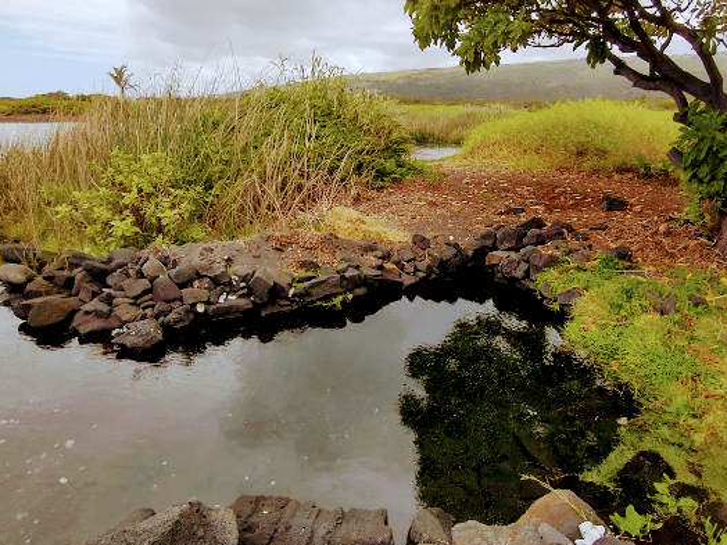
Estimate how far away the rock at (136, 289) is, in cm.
543.0
